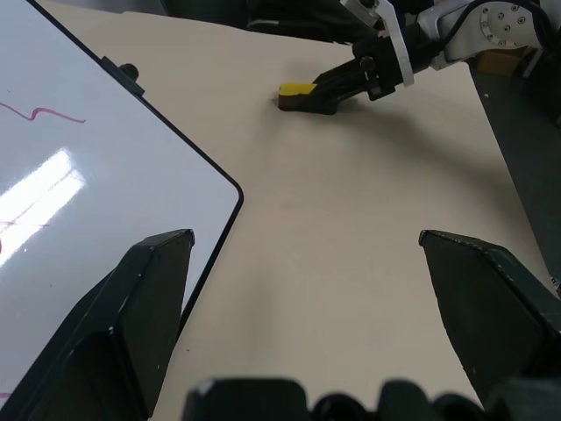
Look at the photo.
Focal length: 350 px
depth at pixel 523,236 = 0.306 m.
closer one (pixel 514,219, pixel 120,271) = Pixel 120,271.
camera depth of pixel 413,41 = 0.349 m.
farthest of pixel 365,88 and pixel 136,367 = Pixel 365,88.
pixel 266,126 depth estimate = 0.396 m.
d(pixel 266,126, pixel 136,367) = 0.357 m.
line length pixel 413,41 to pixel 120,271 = 0.376 m.
